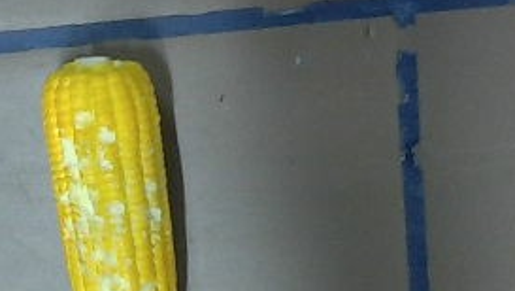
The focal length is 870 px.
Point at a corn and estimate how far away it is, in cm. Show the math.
Pixel: (100, 102)
Endpoints: (67, 257), (171, 243)
Size in pixels = √((171 - 67)² + (257 - 243)²) = 105 px
True size ≈ 4.5 cm
Depth = focal length × true size / size in pixels = 870 × 4.5 / 105 = 37.3 cm
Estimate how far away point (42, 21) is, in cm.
39.6
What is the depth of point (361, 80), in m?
0.40
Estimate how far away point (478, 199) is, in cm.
41.8
